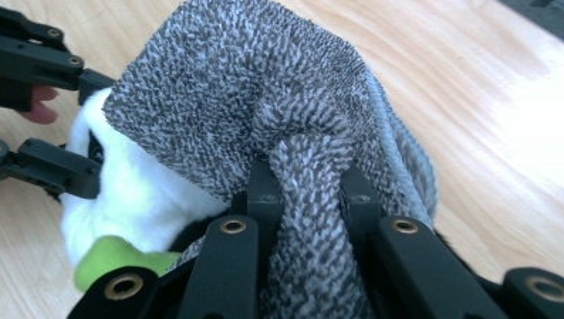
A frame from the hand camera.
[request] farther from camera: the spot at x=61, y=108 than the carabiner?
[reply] This photo doesn't show any carabiner.
[request] Where in the image do you see the panda, and how far from the camera (in centimeters)?
[reply] x=138, y=196, 13.2 centimeters
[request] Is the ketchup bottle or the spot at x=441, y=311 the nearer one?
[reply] I can't see the ketchup bottle here.
